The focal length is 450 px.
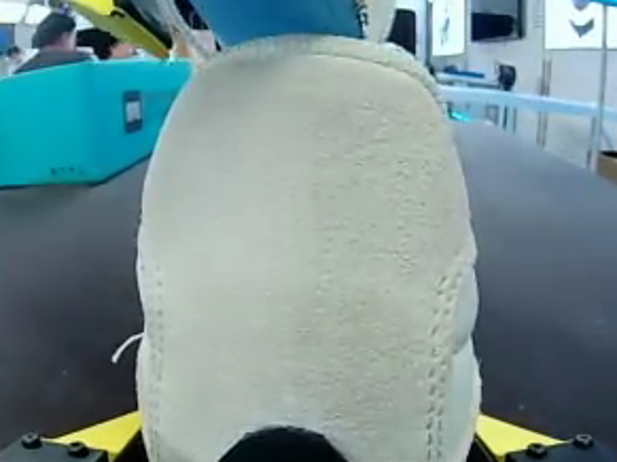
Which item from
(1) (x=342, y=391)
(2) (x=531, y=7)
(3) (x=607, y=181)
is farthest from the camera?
(2) (x=531, y=7)

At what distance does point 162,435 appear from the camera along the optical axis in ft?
0.247

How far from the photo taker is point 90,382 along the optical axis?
16.6 centimetres

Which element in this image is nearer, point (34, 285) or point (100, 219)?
point (34, 285)

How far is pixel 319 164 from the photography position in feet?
0.232

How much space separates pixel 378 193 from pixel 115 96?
0.511 m

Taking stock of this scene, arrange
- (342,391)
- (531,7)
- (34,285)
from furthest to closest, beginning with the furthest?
(531,7)
(34,285)
(342,391)

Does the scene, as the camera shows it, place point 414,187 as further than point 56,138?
No

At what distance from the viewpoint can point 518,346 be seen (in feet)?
0.630

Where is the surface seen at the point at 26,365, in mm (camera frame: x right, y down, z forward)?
(-130, 61, 171)

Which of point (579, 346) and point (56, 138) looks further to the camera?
point (56, 138)

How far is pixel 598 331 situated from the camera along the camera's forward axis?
19.8 cm

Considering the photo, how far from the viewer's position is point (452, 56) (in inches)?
218.46

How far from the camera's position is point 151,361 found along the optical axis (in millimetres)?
77

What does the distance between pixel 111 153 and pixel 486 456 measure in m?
0.513

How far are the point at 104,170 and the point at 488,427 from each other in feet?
1.617

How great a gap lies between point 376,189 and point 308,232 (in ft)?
0.042

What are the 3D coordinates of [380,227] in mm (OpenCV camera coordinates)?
(11, -1, 70)

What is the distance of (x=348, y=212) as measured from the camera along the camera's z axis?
0.070 m

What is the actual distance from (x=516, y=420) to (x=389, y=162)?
5.12 inches

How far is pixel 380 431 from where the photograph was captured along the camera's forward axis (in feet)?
0.218

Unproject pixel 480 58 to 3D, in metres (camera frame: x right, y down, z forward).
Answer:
(2.246, -2.284, 5.286)
